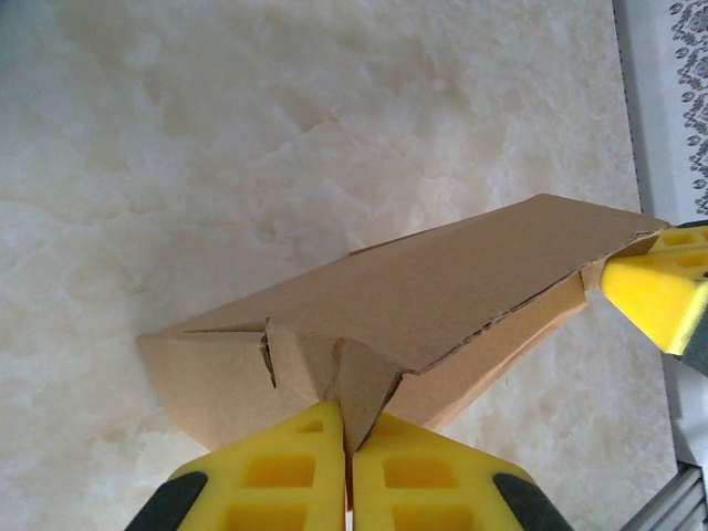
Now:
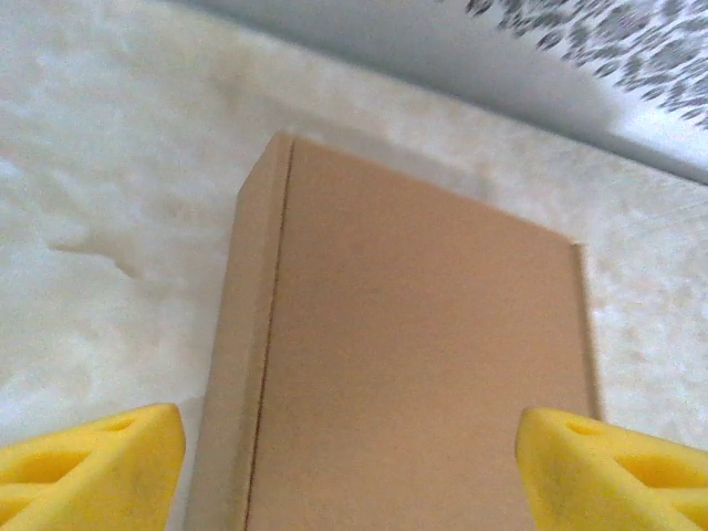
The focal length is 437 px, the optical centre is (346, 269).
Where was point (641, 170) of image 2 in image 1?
out of view
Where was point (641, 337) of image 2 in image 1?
[497, 30]
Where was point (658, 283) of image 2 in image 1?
out of view
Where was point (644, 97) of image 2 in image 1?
out of view
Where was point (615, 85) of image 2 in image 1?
out of view
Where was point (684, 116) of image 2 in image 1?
out of view
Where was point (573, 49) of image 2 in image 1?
out of view
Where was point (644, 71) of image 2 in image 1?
out of view
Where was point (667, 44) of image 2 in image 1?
out of view
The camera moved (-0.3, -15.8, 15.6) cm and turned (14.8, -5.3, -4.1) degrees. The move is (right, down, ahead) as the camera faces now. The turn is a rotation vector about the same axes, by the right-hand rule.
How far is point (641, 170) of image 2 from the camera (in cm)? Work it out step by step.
Same point in image 1: out of view, so can't triangulate
Depth by eye: about 36.8 cm
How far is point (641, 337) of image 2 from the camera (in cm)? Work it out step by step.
Same point in image 1: (497, 30)
Lens distortion: small
Corrected for the turn = (497, 30) rotated by (-14.8, 5.3, 4.1) degrees = (539, 167)
Parallax in y = 167 - 337 = -170 px
Pixels from centre = 167 - 269 = -102 px
Depth = (focal length * move down - pixels from centre * move ahead) / parallax = (437 * (-15.8) - (-102) * 15.6) / (-170) = (-6904.6 - (-1591.2)) / (-170) = -5313.4 / (-170) = 31.3 cm
